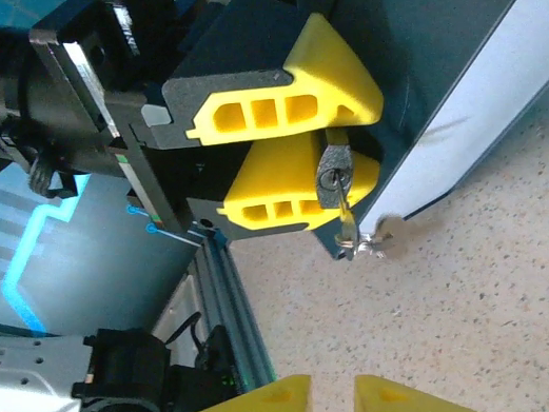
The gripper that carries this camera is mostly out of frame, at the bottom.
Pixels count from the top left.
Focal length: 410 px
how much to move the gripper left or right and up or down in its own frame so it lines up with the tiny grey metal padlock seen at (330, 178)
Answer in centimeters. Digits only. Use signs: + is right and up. [-0.1, 2.8]
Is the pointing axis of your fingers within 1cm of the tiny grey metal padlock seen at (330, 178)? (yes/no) no
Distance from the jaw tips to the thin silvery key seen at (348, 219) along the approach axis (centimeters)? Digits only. 7.5
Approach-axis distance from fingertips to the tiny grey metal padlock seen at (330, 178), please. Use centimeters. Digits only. 7.1
